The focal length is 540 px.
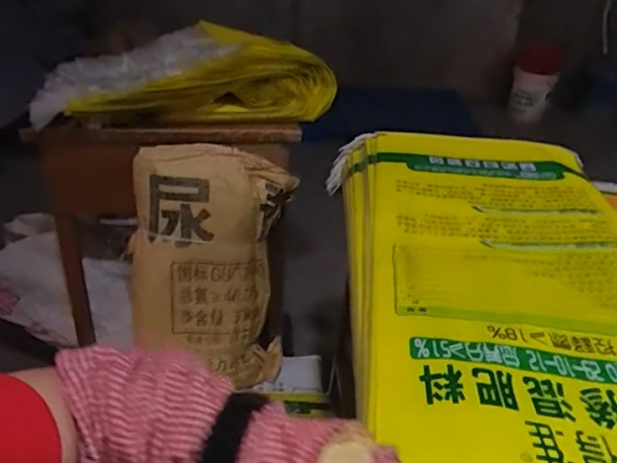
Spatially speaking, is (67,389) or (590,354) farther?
(590,354)

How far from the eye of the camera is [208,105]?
1146 mm

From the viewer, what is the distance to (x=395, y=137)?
3.436 ft

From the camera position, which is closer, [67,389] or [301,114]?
[67,389]

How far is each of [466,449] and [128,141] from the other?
942 mm

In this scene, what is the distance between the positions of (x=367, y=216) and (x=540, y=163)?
14.69 inches

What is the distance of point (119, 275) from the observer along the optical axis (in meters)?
1.424

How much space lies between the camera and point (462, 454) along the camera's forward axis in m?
0.433

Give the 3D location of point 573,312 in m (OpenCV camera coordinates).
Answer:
(0.301, 0.092, 0.617)

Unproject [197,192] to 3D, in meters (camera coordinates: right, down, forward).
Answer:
(-0.227, -0.080, 1.113)

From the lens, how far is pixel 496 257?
2.404 ft

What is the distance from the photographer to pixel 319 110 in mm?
1294

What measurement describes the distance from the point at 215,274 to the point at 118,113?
0.393 m

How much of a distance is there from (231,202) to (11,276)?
75.5 centimetres

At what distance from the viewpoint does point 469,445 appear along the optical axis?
0.440 metres

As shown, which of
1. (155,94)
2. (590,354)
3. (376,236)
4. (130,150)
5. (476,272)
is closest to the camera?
(590,354)

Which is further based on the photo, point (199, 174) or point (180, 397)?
point (199, 174)

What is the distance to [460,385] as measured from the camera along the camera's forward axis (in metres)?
0.498

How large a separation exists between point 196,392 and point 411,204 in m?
0.593

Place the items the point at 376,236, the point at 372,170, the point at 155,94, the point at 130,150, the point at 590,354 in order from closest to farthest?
1. the point at 590,354
2. the point at 376,236
3. the point at 372,170
4. the point at 155,94
5. the point at 130,150

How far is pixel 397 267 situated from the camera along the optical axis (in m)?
0.701

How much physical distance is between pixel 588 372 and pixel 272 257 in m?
1.071

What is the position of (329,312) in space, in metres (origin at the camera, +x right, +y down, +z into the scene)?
(0.072, 0.276, 1.839)
